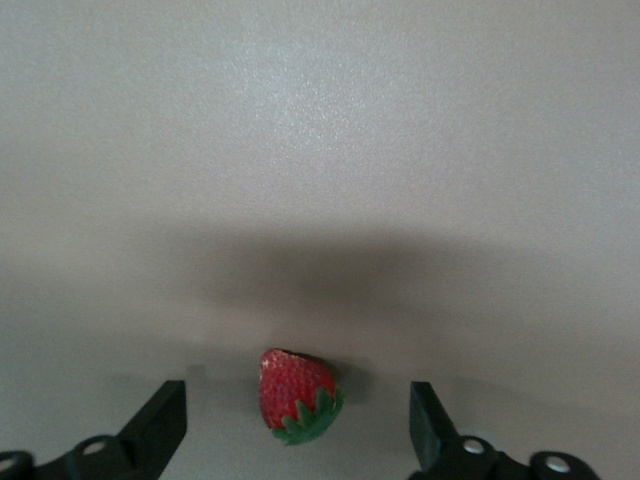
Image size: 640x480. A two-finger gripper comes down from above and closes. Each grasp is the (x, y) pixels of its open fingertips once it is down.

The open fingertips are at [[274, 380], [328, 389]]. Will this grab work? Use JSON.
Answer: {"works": false, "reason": "too_narrow"}

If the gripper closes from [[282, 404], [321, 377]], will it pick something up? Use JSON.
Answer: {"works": false, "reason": "too_narrow"}

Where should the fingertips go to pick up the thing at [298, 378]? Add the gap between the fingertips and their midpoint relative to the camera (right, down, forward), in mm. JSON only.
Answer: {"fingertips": [[231, 372], [370, 397]], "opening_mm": 57, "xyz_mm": [-9, 57, 156]}

